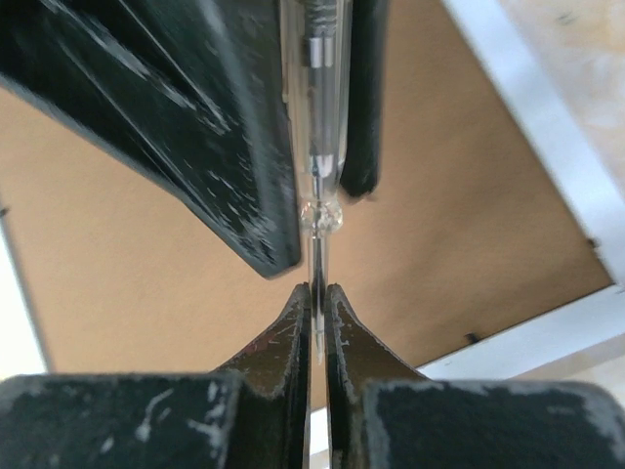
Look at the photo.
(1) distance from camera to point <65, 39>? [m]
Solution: ~0.080 meters
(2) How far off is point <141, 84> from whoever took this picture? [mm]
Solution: ~77 millimeters
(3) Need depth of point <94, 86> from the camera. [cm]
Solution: ~8.4 centimeters
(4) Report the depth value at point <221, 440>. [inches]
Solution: ~1.3 inches
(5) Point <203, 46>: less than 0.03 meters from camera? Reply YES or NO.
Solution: NO
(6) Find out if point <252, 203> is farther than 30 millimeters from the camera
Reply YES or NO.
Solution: YES
